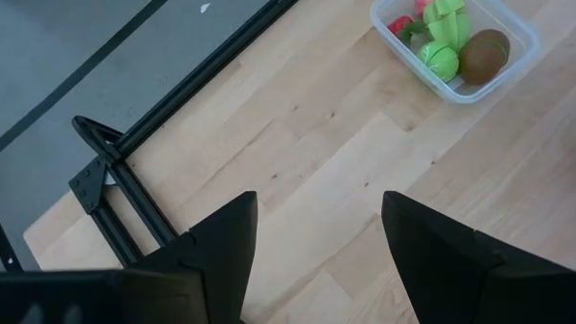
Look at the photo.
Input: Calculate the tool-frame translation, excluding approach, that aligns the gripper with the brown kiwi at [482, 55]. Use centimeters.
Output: It's 20.3 cm to the right and 4.0 cm up.
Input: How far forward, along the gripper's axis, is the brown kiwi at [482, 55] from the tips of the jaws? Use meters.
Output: Still 0.272 m.
